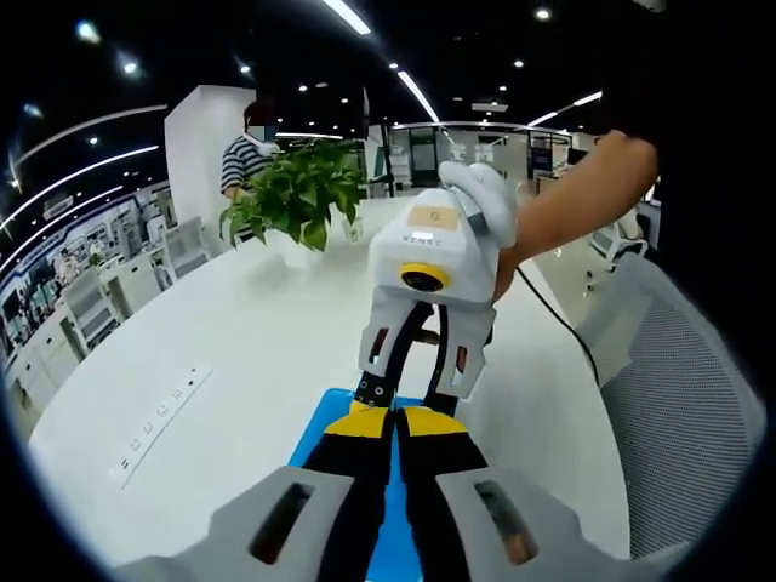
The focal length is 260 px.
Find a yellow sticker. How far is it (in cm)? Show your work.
Location: (440, 217)
Opposite edges: (410, 213), (458, 219)
Size in the image = √((458 − 410)² + (219 − 213)²) = 48 px
Real size ≈ 2.5 cm
Depth = focal length × real size ÷ size in the image = 260 × 2.5 ÷ 48 = 13.5 cm
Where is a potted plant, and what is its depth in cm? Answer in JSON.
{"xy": [289, 199], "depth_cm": 52.7}
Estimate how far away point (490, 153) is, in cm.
515.3
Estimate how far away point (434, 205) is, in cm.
12.9
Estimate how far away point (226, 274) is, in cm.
72.2
